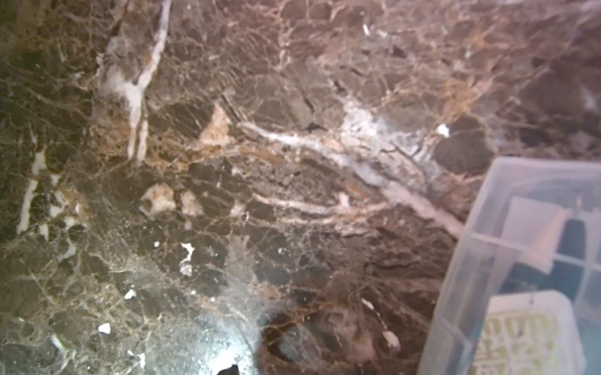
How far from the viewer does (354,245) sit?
0.10 meters

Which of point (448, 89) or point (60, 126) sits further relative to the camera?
point (60, 126)

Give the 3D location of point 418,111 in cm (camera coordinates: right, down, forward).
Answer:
(3.8, -2.2, 9.4)

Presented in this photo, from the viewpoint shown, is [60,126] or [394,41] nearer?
[394,41]

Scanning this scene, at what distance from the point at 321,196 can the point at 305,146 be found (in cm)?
1.7

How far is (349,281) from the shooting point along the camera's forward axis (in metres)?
0.10

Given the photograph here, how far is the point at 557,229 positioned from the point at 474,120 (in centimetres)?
3.7

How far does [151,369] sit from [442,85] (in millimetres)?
147

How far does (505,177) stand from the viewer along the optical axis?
3.44 inches

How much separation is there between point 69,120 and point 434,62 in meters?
0.15

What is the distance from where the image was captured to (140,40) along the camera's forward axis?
0.12 metres

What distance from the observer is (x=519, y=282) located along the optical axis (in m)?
0.08

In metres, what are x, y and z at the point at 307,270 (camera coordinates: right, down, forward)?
(0.003, 0.028, 0.099)

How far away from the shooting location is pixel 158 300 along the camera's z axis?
0.366 feet

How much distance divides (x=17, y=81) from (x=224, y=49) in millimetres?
107

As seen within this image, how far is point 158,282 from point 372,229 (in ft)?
0.29

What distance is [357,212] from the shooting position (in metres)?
0.10

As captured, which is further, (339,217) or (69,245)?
(69,245)

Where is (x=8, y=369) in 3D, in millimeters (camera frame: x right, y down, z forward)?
(-145, 84, 128)

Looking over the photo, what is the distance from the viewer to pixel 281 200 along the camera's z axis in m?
0.10

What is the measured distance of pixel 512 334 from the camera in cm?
8.1
